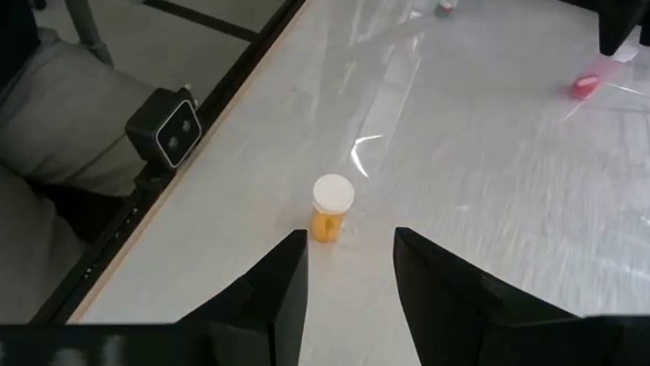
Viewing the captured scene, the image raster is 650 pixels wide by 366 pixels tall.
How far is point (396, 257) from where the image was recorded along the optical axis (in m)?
0.113

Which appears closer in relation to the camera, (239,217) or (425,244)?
(425,244)

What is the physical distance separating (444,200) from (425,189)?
0.018 metres

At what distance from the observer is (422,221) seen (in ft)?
0.938

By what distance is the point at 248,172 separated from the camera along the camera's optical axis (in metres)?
0.291

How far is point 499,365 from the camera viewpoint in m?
0.058

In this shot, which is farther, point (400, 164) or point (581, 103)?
point (581, 103)

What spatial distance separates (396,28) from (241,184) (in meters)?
0.256

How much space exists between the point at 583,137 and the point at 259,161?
12.35 inches

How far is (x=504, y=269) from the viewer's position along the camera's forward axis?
0.272 metres

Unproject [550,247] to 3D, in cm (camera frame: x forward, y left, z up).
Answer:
(28.6, -18.1, -5.2)

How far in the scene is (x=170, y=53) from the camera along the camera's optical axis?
3.806ft

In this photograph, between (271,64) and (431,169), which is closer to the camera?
(431,169)

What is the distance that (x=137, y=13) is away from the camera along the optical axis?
1236 millimetres

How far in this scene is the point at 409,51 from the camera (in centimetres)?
38.5

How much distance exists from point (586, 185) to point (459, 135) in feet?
0.395

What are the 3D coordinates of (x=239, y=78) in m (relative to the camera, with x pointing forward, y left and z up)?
(0.335, 0.080, 0.097)

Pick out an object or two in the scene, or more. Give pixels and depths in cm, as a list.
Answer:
- bottle (331, 208): 21.8 cm
